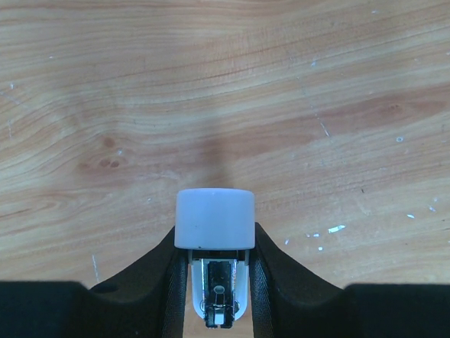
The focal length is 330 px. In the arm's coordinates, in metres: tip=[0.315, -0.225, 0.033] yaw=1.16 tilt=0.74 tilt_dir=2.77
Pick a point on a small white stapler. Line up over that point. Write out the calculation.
Small white stapler: pixel (215, 218)
Where the gripper would land: (219, 227)
Error right in the image ≈ 0.000 m
Error up in the image ≈ 0.014 m
Image right, in the arm's axes = (cos(yaw), sin(yaw)) = (cos(1.16), sin(1.16)) = (0.399, 0.917)
Image up, in the arm's axes = (-sin(yaw), cos(yaw)) = (-0.917, 0.399)
Move = error right × image right + error up × image up = 0.000 × (0.399, 0.917) + 0.014 × (-0.917, 0.399) = (-0.013, 0.006) m
Goal = tip + move = (0.315, -0.225) + (-0.013, 0.006) = (0.302, -0.219) m
Distance to move = √((-0.013)² + 0.006²) = 0.014 m
Lined up before moving (within 0.02 m)? 0.014 < 0.02, so yes
